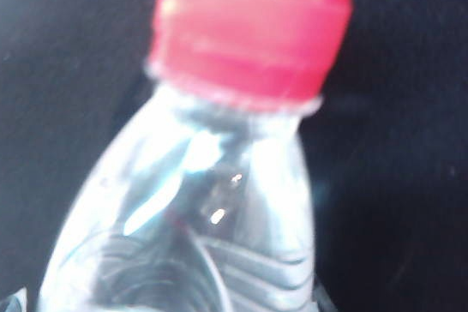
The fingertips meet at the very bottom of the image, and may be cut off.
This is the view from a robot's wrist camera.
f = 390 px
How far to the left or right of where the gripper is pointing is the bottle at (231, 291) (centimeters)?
Right 1.7 cm
